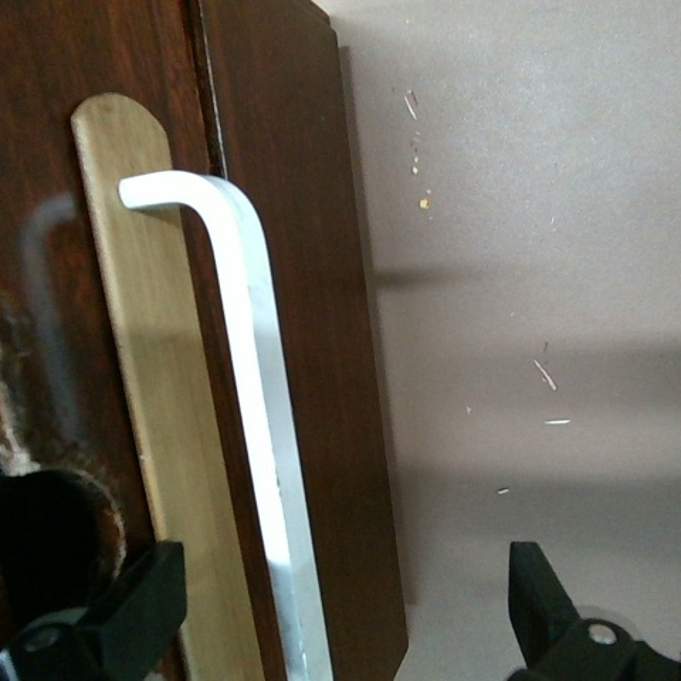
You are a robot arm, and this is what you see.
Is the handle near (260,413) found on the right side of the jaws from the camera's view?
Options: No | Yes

No

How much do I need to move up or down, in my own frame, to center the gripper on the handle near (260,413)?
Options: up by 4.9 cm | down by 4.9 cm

up by 4.9 cm

